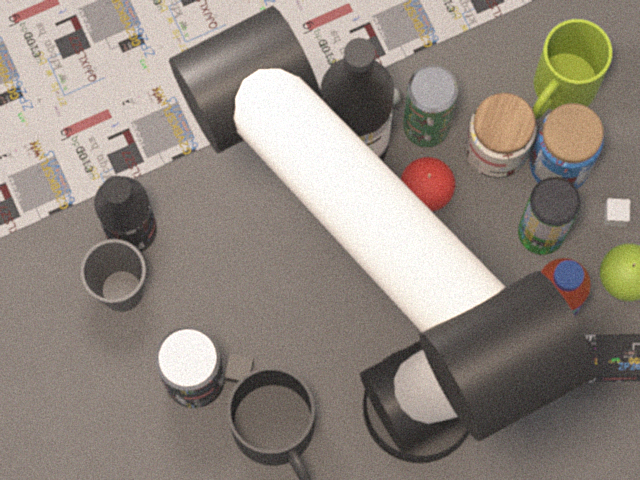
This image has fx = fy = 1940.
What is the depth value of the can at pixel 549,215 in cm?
approximately 200 centimeters
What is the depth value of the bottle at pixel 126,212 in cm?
approximately 200 centimeters
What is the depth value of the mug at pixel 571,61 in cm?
approximately 218 centimeters
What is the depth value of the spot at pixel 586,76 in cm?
approximately 217 centimeters
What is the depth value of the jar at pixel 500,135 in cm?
approximately 206 centimeters
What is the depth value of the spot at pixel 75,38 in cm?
approximately 319 centimeters
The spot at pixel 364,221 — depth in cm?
approximately 152 centimeters
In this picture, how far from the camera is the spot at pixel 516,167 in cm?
approximately 212 centimeters
